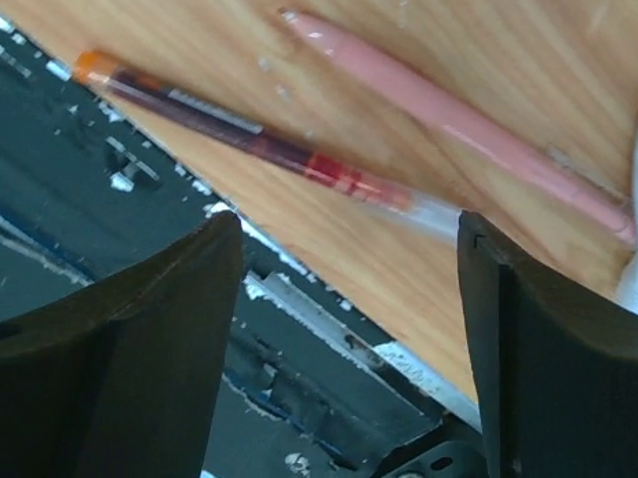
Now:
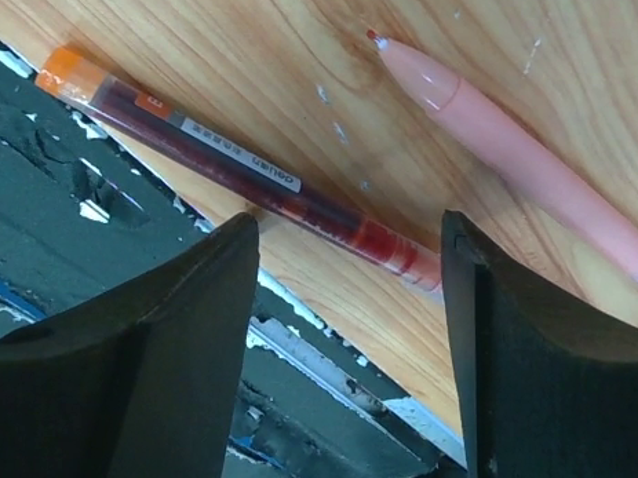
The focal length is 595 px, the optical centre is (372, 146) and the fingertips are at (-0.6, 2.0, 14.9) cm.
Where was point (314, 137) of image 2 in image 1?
[263, 97]
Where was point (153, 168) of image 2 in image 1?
[158, 141]
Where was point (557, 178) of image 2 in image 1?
[455, 112]
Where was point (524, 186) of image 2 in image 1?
[429, 121]
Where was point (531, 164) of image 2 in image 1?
[430, 103]
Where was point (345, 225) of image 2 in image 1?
[298, 158]
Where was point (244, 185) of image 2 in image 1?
[219, 132]
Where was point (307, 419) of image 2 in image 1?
[315, 375]
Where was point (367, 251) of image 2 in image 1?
[319, 172]
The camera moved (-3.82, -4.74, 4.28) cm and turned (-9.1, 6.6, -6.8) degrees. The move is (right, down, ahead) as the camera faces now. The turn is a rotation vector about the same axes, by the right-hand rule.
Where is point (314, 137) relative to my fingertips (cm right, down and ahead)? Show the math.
Same point in image 1: (263, 97)
Lens distortion: small
With the camera's turn undone = (263, 97) rotated by (9.1, -6.6, 6.8) degrees = (199, -21)
Disparity in y = -21 - 137 = -158 px
Pixels from centre = -21 - 146 = -167 px
Depth = (focal length × move down - pixels from centre × move ahead) / disparity = (595 × (-4.74) - (-167) × 4.28) / (-158) = (-2820.3 - (-714.76)) / (-158) = -2105.54 / (-158) = 13.3 cm
Right of the camera = (x - centre x) × depth / focal length = (314 - 372) × 13.3 / 595 = -1.3 cm
Down from the camera = (y - centre y) × depth / focal length = (137 - 146) × 13.3 / 595 = -0.2 cm
Offset = (right, down, depth) - fingertips = (-1.3, -0.2, 13.3) - (-0.6, 2.0, 14.9) = (-0.7, -2.2, -1.6) cm
Between the fingers? no
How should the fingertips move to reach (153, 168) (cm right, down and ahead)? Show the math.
Same point in image 1: (158, 141)
Lens distortion: small
With the camera's turn undone = (158, 141) rotated by (9.1, -6.6, 6.8) degrees = (80, 11)
Disparity in y = 11 - 168 = -157 px
Pixels from centre = 11 - 146 = -135 px
Depth = (focal length × move down - pixels from centre × move ahead) / disparity = (595 × (-4.74) - (-135) × 4.28) / (-157) = (-2820.3 - (-577.8)) / (-157) = -2242.5 / (-157) = 14.3 cm
Right of the camera = (x - centre x) × depth / focal length = (153 - 372) × 14.3 / 595 = -5.3 cm
Down from the camera = (y - centre y) × depth / focal length = (168 - 146) × 14.3 / 595 = 0.5 cm
Offset = (right, down, depth) - fingertips = (-5.3, 0.5, 14.3) - (-0.6, 2.0, 14.9) = (-4.7, -1.5, -0.6) cm
Between the fingers? maybe
